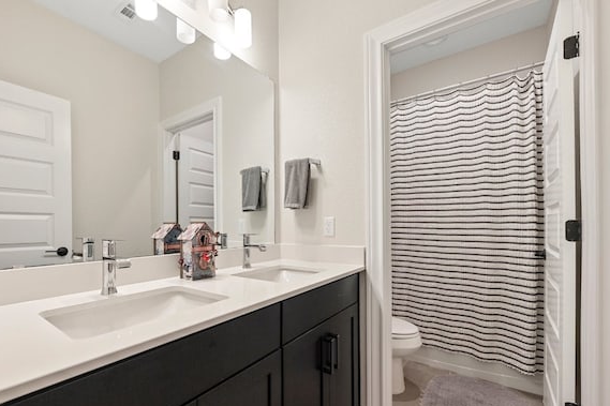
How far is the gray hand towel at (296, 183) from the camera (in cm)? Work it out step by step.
Endpoints: (298, 158), (297, 209)
Real size ≈ 30.0 cm
Size in pixels = sqrt((298 - 297)^2 + (209 - 158)^2) = 51 px
Focal length ≈ 310 px
Distance from the camera = focal length * real size / size in pixels = 310 * 30.0 / 51 = 182.4 cm
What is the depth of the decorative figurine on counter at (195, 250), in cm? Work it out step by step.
Endpoints: (198, 222), (199, 279)
Real size ≈ 24.7 cm
Size in pixels = sqrt((199 - 198)^2 + (279 - 222)^2) = 57 px
Distance from the camera = focal length * real size / size in pixels = 310 * 24.7 / 57 = 134.3 cm
